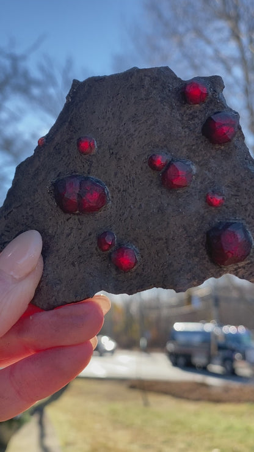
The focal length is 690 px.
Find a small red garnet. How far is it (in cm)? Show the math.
Location: (228, 243)
Edges: (207, 250), (250, 235)
Apparent size = sqrt((250 - 207)^2 + (250 - 235)^2) = 46 px
True size ≈ 1.6 cm
Distance = focal length * true size / apparent size = 690 * 1.6 / 46 = 24.0 cm
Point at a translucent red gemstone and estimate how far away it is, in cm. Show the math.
Location: (80, 194)
Edges: (54, 192), (107, 196)
Apparent size = sqrt((107 - 54)^2 + (196 - 192)^2) = 53 px
True size ≈ 1.9 cm
Distance = focal length * true size / apparent size = 690 * 1.9 / 53 = 24.7 cm
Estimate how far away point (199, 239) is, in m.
0.255
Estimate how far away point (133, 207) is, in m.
0.259
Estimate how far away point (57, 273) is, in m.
0.253
